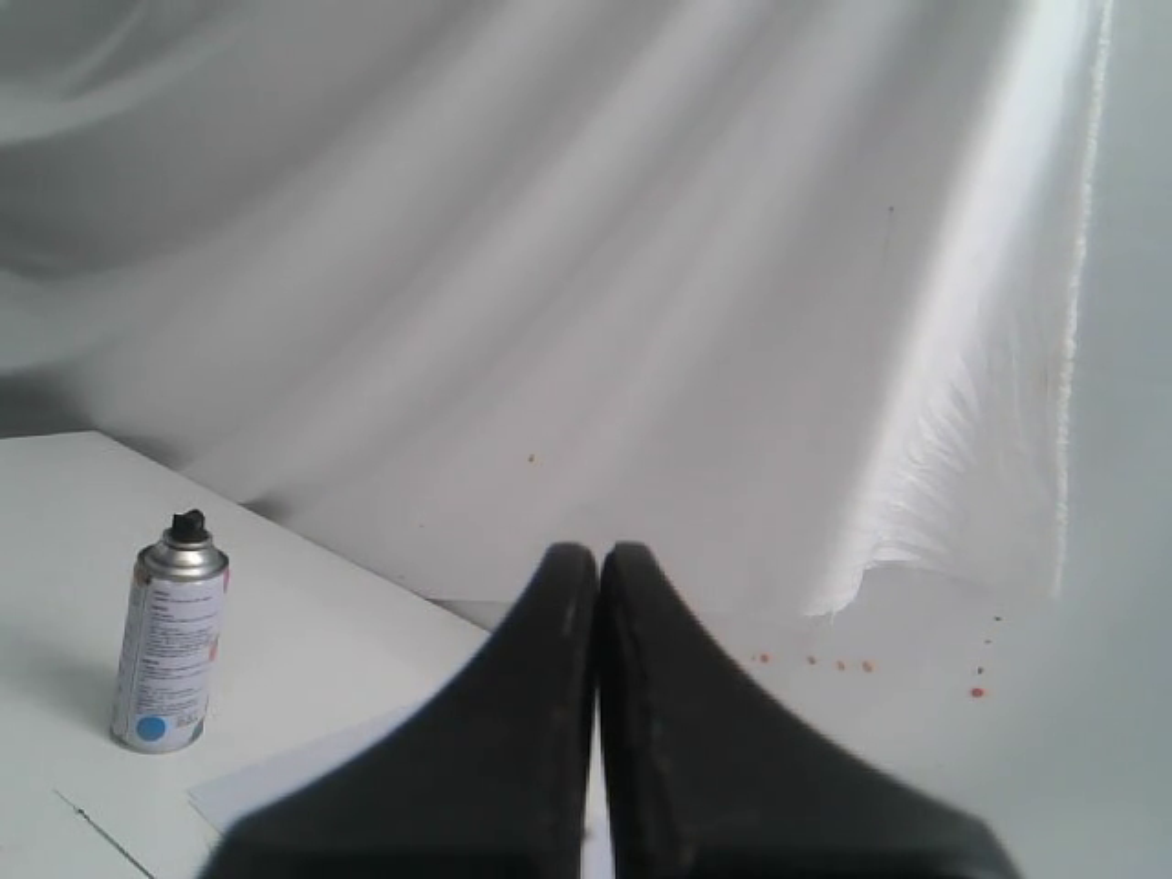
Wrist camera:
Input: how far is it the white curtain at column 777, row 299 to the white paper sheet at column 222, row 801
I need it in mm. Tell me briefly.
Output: Roughly 521 millimeters in a straight line.
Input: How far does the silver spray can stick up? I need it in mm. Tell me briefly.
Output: Its top is 156 millimeters up.
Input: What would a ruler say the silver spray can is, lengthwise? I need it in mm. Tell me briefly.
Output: Around 169 millimeters, longest side.
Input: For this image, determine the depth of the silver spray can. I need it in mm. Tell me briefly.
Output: Roughly 586 millimeters.
